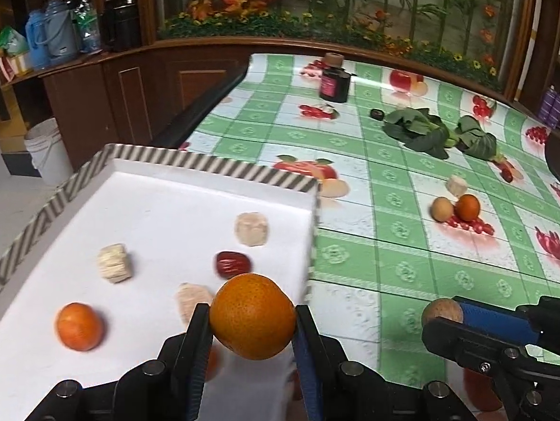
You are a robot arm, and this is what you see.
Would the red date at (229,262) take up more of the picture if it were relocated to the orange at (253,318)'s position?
yes

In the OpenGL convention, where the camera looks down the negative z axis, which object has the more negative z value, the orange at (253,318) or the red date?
the red date

